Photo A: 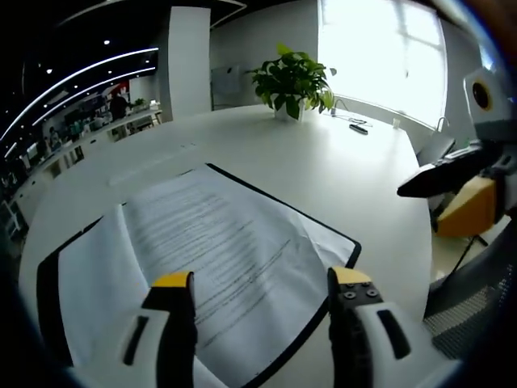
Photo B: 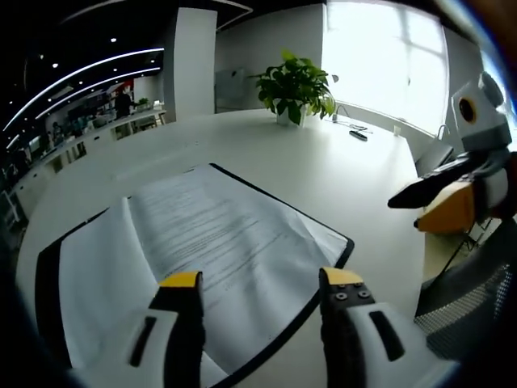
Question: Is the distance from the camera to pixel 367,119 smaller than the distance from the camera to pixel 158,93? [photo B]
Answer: yes

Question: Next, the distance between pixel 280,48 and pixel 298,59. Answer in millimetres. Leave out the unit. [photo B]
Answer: 2221

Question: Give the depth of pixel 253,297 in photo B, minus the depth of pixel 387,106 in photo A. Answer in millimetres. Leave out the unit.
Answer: -1329

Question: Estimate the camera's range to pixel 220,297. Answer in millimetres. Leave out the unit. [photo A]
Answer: 123

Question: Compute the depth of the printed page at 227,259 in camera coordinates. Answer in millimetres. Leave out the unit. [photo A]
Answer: 157

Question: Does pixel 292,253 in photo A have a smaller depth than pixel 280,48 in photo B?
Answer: yes

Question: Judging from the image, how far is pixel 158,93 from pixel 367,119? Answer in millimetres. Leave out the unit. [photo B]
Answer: 6604

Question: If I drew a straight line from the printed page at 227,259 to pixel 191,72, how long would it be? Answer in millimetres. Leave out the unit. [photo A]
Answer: 2945

